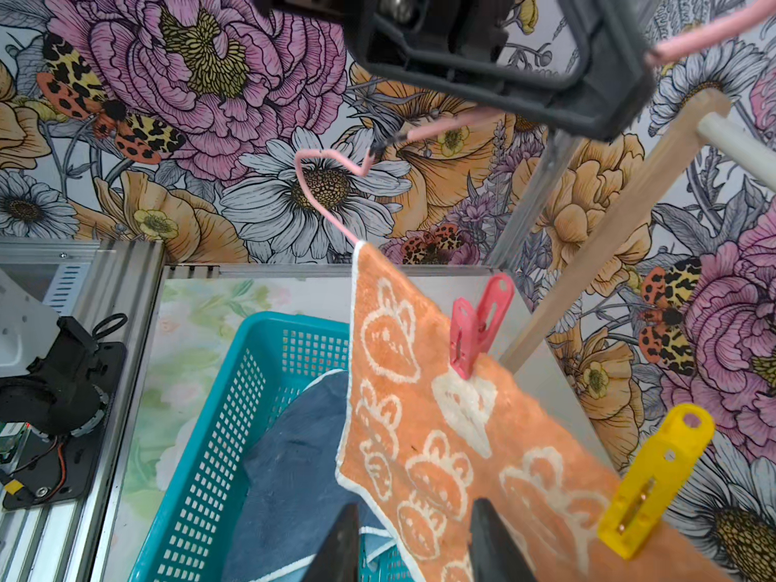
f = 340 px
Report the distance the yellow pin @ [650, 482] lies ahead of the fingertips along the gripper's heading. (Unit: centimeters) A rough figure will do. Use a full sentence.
Measured along the approach axis, the fingertips are short of the yellow pin @ [650, 482] by 1 centimeter.
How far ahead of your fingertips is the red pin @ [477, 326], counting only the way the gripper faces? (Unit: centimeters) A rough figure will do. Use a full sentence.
The remaining forward travel before the fingers are even with the red pin @ [477, 326] is 7 centimeters.
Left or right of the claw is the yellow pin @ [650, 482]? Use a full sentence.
To center on the yellow pin @ [650, 482], the arm must translate right.
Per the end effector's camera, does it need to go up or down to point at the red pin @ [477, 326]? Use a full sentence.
To be aimed dead at the red pin @ [477, 326], I should move in my camera view up.
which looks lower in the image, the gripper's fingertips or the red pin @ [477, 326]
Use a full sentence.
The gripper's fingertips are lower in the image.
